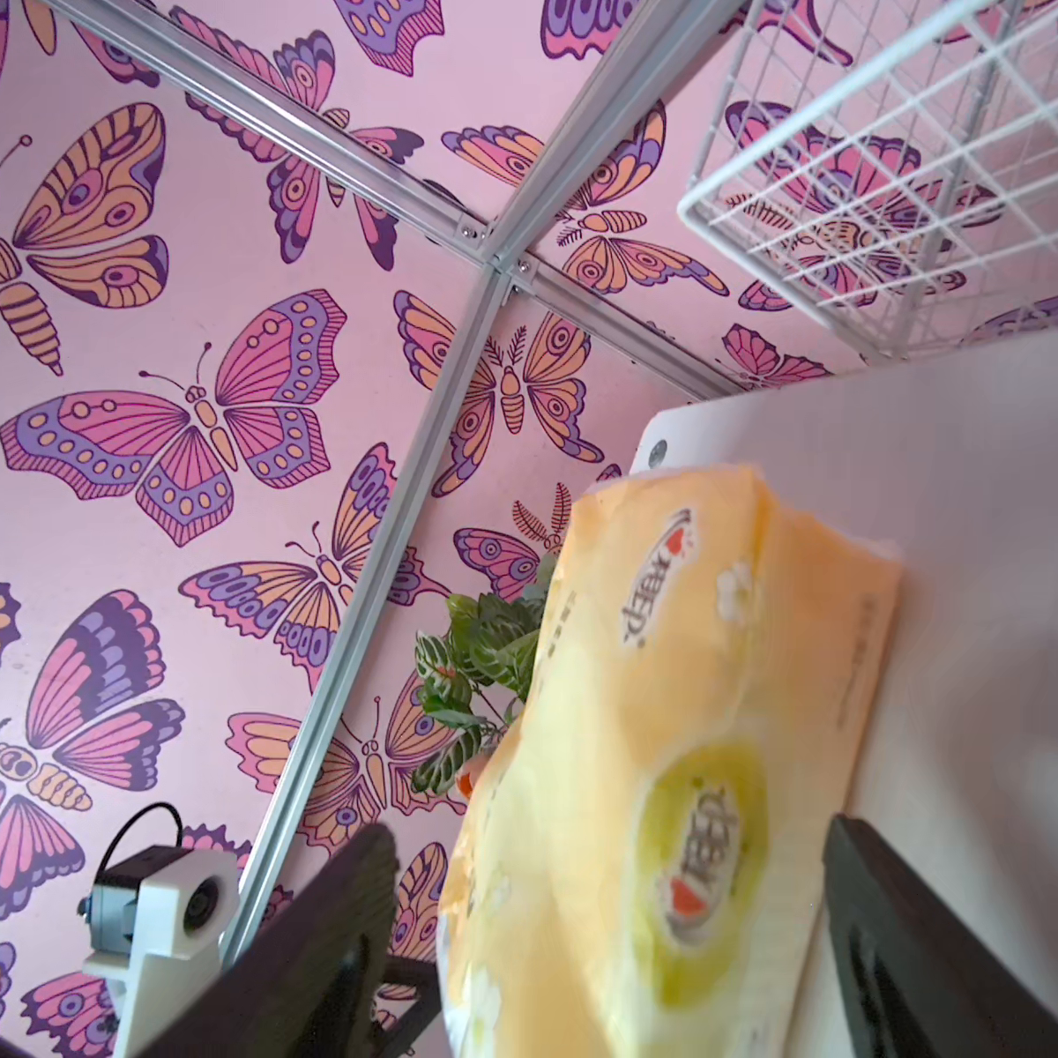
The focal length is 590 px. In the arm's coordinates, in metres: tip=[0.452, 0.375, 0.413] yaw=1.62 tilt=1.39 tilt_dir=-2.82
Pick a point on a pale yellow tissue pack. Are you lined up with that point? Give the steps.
Pale yellow tissue pack: pixel (663, 784)
Going straight down, the gripper lands at: (643, 865)
Error right in the image ≈ 0.007 m
Error up in the image ≈ 0.011 m
Image right, in the arm's axes = (cos(yaw), sin(yaw)) = (cos(1.62), sin(1.62)) = (-0.049, 0.999)
Image up, in the arm's axes = (-sin(yaw), cos(yaw)) = (-0.999, -0.049)
Move = error right × image right + error up × image up = 0.007 × (-0.049, 0.999) + 0.011 × (-0.999, -0.049) = (-0.011, 0.006) m
New position = tip + move = (0.452, 0.375) + (-0.011, 0.006) = (0.441, 0.381) m
Distance to move = √((-0.011)² + 0.006²) = 0.013 m
Lined up (within 0.02 m)? 0.013 < 0.02, so yes
